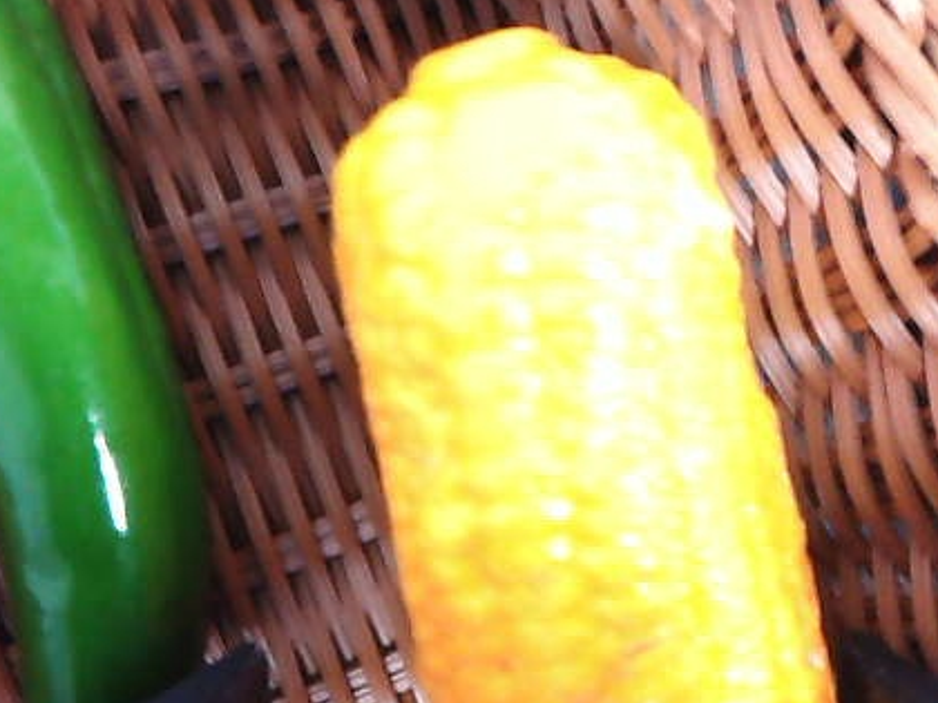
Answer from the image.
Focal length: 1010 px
> Depth to the long green vegetable @ (30, 333), please.
11.2 centimetres.
> Does the ray from the fingers go within 3 centimetres of the brown wicker basket @ (898, 333)? True or false?
False.
> Fingertips: closer than 1.3 centimetres to the corn @ (586, 534)? True or false?
False.
> Does the long green vegetable @ (30, 333) appear on the right-hand side relative to the gripper? True or false?
False.
> Which one, up or down in the camera frame, makes the tool point straight at the long green vegetable @ (30, 333)?
Up.
